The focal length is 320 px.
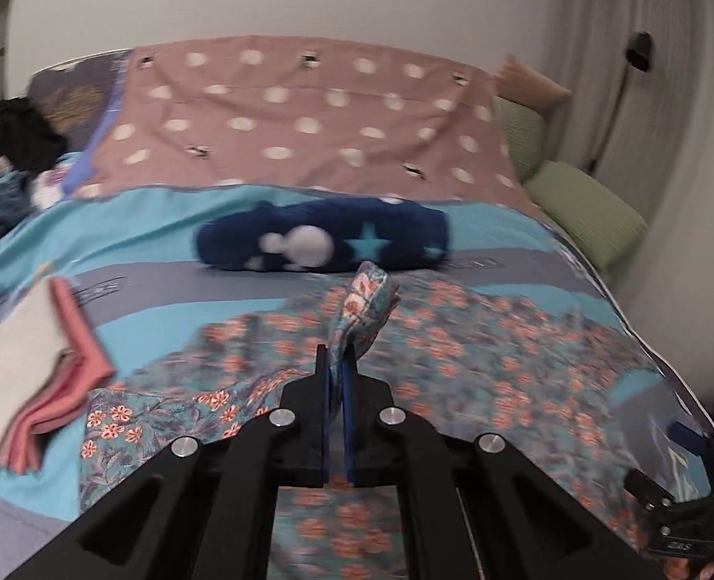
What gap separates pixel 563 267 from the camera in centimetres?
60.0

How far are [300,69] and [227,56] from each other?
0.260 meters

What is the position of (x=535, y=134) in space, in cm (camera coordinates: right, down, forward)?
(82.0, -68.4, 115.1)

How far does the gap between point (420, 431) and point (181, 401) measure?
22.0 centimetres

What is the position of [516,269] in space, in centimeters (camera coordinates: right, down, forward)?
(28.1, -3.3, 51.4)

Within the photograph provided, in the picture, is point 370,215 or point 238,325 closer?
point 238,325

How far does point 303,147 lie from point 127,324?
642mm

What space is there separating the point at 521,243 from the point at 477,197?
10.67 inches

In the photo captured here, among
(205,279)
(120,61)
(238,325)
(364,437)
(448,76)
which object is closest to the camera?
(364,437)

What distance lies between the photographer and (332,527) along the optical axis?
0.564ft

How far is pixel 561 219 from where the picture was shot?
39.66 inches

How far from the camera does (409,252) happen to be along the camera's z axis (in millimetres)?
424

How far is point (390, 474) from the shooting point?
64mm

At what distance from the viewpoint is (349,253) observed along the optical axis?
41.3 cm

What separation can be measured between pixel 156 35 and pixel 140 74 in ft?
0.620

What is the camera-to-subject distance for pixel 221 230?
0.381 metres

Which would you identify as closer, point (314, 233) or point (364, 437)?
point (364, 437)

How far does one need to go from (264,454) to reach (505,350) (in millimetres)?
332

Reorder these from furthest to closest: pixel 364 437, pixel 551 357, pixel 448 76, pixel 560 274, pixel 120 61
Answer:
pixel 448 76 > pixel 120 61 > pixel 560 274 > pixel 551 357 > pixel 364 437

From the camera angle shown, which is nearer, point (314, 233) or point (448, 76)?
point (314, 233)

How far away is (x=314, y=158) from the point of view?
0.740 metres

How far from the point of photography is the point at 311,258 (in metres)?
0.409

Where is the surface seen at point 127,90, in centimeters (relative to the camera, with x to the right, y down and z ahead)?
(-74.8, -65.4, 68.9)
